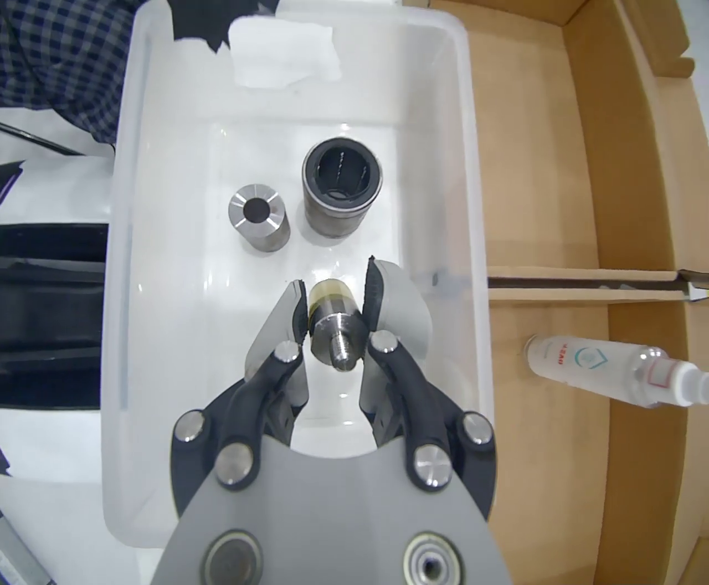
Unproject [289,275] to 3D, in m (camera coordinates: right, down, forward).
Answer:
(-0.049, -0.006, 0.231)

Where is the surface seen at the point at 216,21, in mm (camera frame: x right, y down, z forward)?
(-79, -159, 150)

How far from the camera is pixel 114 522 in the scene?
115mm

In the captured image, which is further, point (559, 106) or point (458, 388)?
point (559, 106)

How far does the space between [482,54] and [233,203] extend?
307 mm

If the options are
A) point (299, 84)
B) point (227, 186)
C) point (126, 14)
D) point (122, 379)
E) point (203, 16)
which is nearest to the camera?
point (122, 379)

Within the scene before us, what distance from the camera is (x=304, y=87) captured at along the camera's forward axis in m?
0.20

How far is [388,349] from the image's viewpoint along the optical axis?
3.46 inches

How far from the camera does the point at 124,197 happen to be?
0.420 feet

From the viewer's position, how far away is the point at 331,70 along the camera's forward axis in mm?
189

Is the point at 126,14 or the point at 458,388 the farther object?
the point at 126,14

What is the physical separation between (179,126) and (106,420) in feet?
0.69

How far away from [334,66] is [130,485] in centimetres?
28.6

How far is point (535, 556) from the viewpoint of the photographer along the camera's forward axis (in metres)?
0.23

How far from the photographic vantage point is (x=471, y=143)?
152 mm

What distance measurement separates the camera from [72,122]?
396 millimetres

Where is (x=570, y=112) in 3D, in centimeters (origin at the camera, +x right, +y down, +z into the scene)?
(25.2, -19.1, 27.3)

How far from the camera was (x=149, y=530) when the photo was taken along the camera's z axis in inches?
4.80

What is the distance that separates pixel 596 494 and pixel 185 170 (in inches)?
19.90

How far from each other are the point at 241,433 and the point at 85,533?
2.175 ft

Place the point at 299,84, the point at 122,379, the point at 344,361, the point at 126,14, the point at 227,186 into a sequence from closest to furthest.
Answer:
the point at 344,361 → the point at 122,379 → the point at 299,84 → the point at 227,186 → the point at 126,14

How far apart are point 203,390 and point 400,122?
29.2cm

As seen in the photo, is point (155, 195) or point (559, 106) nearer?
point (155, 195)
